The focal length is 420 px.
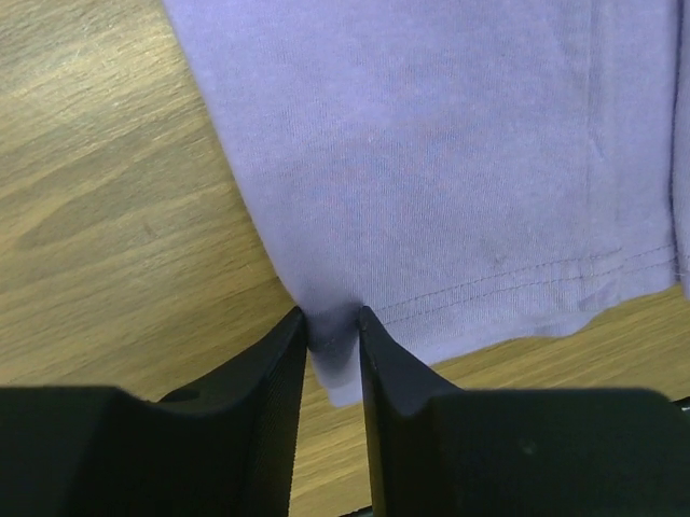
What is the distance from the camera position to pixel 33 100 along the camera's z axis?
0.362 feet

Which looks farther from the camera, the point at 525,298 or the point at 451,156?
the point at 525,298

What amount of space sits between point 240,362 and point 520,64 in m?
0.110

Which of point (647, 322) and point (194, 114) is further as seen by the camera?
point (647, 322)

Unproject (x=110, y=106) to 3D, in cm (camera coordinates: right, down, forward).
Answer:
(-6.4, -4.3, 11.3)

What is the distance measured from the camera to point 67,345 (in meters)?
0.145

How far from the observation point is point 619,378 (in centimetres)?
18.9

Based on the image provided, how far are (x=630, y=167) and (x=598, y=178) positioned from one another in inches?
0.46

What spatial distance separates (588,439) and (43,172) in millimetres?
142

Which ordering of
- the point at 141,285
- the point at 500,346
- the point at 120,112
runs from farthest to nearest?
the point at 500,346 → the point at 141,285 → the point at 120,112

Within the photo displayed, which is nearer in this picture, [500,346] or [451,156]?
[451,156]

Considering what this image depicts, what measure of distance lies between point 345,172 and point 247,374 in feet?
0.219

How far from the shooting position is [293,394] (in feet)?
0.391

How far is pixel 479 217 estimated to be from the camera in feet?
0.452

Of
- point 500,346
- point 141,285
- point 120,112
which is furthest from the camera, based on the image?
point 500,346

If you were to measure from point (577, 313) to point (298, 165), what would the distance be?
116 mm

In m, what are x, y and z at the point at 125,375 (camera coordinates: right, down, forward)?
(-0.082, 0.041, 0.154)

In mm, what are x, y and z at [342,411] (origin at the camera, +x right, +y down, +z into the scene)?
(-2, 62, 177)

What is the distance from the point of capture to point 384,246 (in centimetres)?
13.9

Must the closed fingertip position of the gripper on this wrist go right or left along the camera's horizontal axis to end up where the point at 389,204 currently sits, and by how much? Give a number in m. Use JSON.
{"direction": "right", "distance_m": 0.020}

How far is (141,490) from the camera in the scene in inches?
1.63

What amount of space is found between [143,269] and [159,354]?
3.5cm

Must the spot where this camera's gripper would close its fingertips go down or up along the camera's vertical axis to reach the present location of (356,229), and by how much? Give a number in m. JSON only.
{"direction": "up", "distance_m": 0.029}

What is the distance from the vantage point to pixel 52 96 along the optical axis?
110 mm

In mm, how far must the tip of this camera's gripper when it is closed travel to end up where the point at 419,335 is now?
35

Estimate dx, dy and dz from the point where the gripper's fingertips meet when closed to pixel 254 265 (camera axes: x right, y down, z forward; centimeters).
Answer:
(-2.5, -1.8, -0.9)

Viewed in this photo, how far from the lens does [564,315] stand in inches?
6.13
